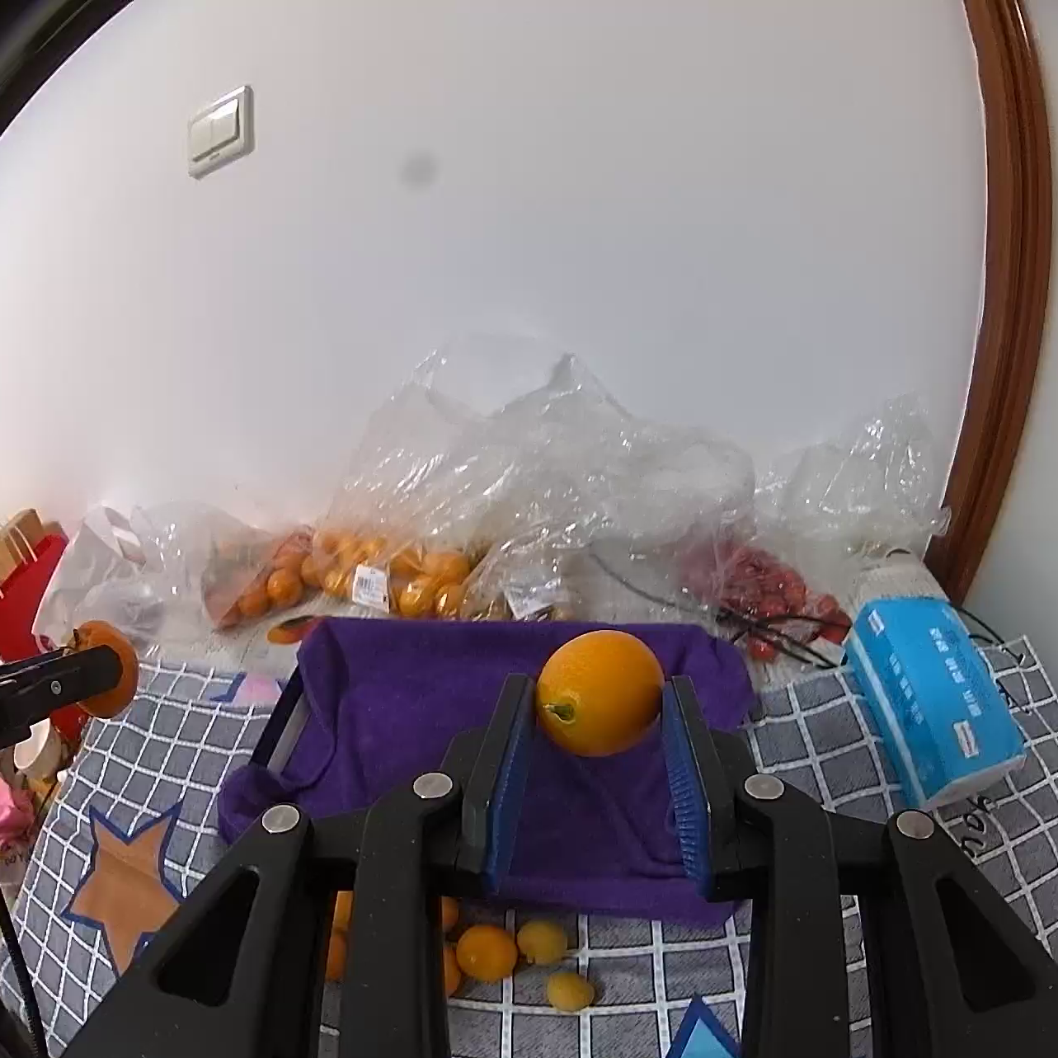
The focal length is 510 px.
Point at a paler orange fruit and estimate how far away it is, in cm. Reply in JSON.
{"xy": [602, 693], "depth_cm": 11.1}
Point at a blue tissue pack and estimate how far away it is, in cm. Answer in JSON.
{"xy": [932, 702], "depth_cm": 26.8}
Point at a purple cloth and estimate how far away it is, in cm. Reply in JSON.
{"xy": [425, 702], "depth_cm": 36.7}
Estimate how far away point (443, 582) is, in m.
0.45
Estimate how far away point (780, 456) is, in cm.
48.4
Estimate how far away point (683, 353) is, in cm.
43.0
